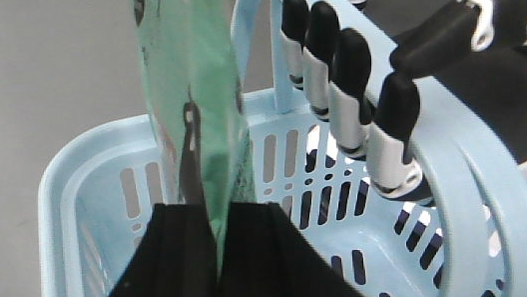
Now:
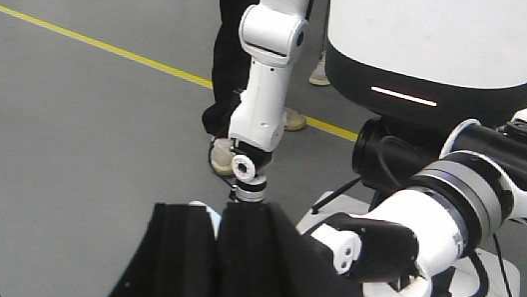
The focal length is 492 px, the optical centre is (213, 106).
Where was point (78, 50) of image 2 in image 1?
out of view
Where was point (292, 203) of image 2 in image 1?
hidden
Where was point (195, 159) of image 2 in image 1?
out of view
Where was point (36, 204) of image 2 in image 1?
[115, 9]
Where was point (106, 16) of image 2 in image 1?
out of view
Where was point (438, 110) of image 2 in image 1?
out of view
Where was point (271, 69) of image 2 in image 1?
out of view
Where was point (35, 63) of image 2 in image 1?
out of view
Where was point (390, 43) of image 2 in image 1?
out of view
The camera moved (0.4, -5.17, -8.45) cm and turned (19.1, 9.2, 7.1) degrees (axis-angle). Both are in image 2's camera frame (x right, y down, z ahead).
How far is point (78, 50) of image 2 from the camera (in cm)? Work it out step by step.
Same point in image 1: out of view, so can't triangulate
Estimated depth ≈ 267.2 cm
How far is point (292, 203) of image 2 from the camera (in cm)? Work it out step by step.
Same point in image 1: hidden, so can't triangulate
Estimated depth ≈ 160.6 cm
